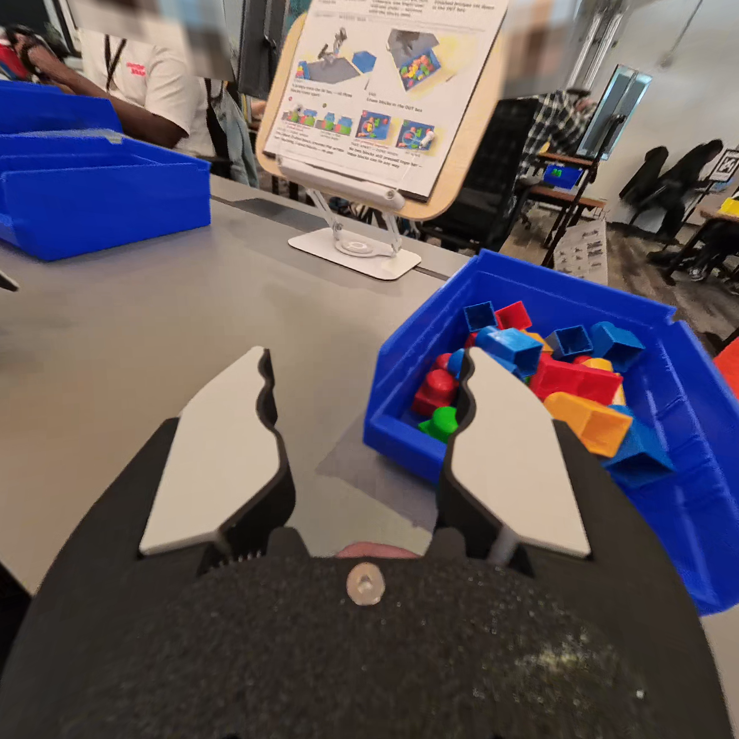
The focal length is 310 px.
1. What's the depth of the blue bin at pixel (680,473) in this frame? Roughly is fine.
0.21 m
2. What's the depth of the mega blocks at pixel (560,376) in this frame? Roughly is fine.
0.27 m
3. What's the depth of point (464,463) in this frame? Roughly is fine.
0.07 m
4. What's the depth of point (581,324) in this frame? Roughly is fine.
0.35 m
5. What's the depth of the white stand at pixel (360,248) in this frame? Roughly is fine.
0.59 m
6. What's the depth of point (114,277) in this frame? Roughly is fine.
0.40 m
